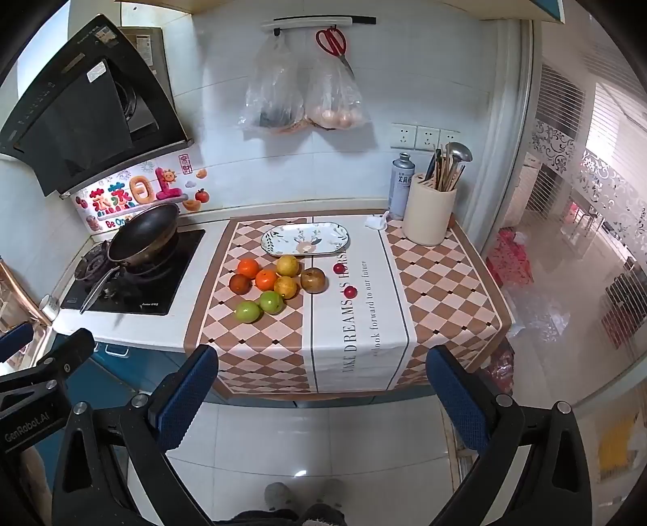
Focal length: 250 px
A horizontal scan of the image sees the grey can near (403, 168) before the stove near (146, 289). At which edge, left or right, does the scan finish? Left
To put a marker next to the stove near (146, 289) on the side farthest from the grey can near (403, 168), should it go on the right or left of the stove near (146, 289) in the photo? Left
